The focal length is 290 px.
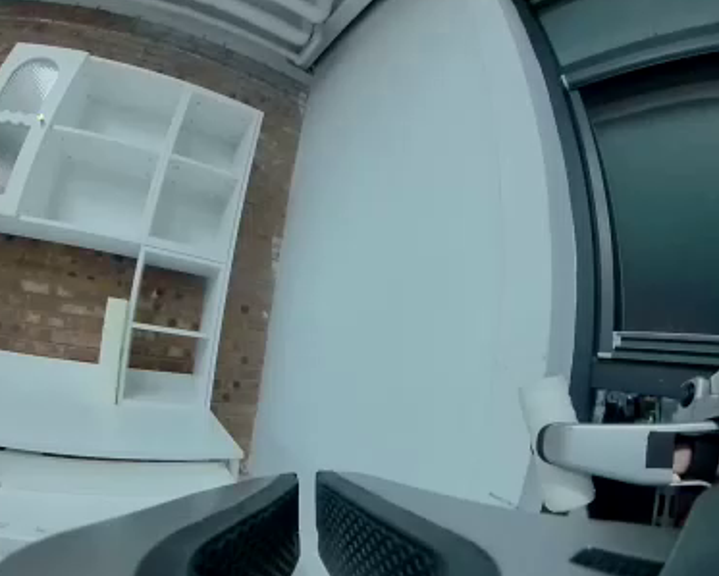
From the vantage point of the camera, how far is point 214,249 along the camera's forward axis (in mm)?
1045

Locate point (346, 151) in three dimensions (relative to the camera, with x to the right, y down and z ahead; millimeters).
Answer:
(-41, -561, 1174)

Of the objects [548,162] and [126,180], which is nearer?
[548,162]

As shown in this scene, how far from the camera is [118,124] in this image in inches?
34.06

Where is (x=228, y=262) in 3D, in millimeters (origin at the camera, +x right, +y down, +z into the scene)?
(-436, -95, 923)

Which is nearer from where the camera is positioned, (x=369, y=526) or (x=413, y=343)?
(x=369, y=526)

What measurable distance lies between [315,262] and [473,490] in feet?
2.981

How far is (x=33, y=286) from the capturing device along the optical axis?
0.667 meters

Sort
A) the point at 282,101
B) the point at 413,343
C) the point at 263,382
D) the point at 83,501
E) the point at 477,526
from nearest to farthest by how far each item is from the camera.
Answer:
the point at 477,526 → the point at 83,501 → the point at 413,343 → the point at 263,382 → the point at 282,101

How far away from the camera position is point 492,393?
0.510m

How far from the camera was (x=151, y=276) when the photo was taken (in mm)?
979

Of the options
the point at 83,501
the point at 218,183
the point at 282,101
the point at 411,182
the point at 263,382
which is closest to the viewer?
the point at 83,501

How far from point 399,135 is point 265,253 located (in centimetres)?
77.5

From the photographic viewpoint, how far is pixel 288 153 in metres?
1.493

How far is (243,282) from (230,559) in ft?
4.276

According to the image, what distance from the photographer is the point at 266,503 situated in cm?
7.0

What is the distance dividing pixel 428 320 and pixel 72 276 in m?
1.236

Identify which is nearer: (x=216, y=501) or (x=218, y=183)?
(x=216, y=501)

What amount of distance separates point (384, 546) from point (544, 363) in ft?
1.639

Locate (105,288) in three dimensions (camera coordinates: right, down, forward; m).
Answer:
(-0.956, -0.036, 0.855)

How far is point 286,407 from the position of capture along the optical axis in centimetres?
104.4

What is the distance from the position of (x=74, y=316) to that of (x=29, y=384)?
31.9 centimetres

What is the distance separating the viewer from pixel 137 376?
83.5 cm
